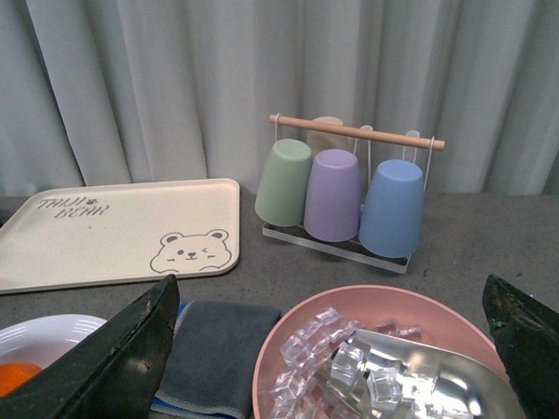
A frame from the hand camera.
Given the orange and the cup rack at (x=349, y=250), the closer one to the gripper is the orange.
In the eye-in-hand camera, the up/down gap between the gripper's aim and the plate at (x=370, y=304) is twenty centimetres down.
Moving straight along its axis, the tool tip reaches the level of the plate at (x=370, y=304) after nineteen centimetres.
For the fingers to line up with the plate at (x=370, y=304), the hand should shift seven centimetres to the right.
